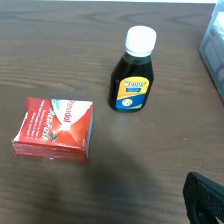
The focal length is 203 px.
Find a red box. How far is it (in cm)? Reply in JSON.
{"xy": [53, 129], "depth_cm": 22.3}
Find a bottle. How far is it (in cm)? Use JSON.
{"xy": [132, 71], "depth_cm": 23.0}
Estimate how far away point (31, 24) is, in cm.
45.6
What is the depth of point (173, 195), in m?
0.21
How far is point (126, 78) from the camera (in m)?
0.24
